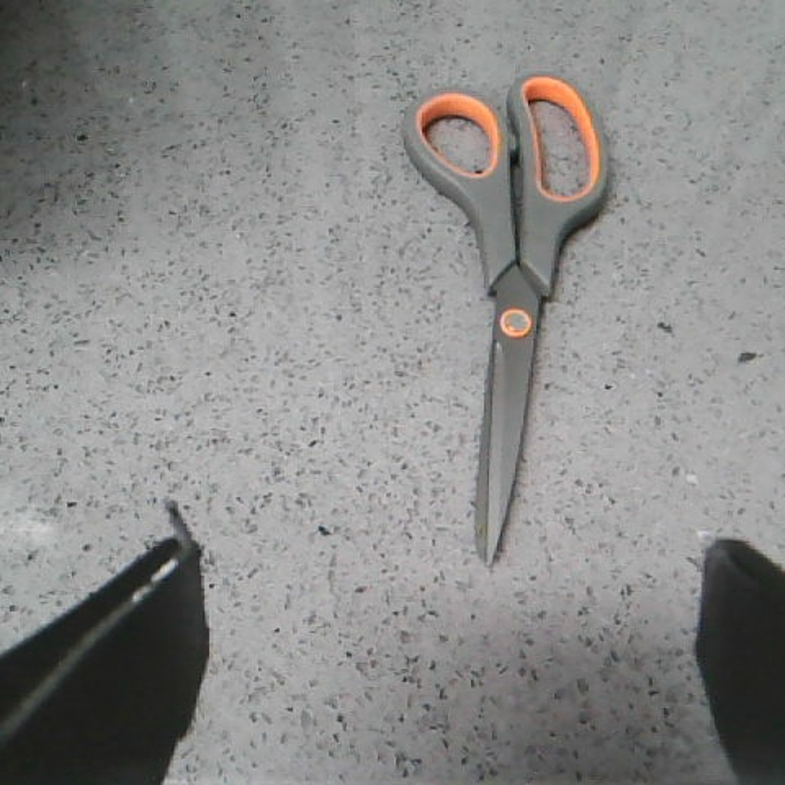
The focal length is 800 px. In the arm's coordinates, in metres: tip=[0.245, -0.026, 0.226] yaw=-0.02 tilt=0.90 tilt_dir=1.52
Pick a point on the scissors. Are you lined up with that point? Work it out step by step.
Scissors: pixel (520, 233)
Spot straight below the gripper: (453, 713)
Offset right in the picture ≈ 0.028 m
Offset up in the picture ≈ 0.158 m
Picture right, in the arm's axes = (cos(yaw), sin(yaw)) = (cos(-0.02), sin(-0.02)) = (1.000, -0.020)
Picture up, in the arm's axes = (-sin(yaw), cos(yaw)) = (0.020, 1.000)
Move = offset right × picture right + offset up × picture up = 0.028 × (1.000, -0.020) + 0.158 × (0.020, 1.000) = (0.031, 0.157) m
Goal = tip + move = (0.245, -0.026) + (0.031, 0.157) = (0.276, 0.131) m
Distance to move = √(0.031² + 0.157²) = 0.160 m
Lined up (within 0.02 m)? 0.160 ≥ 0.02, so no
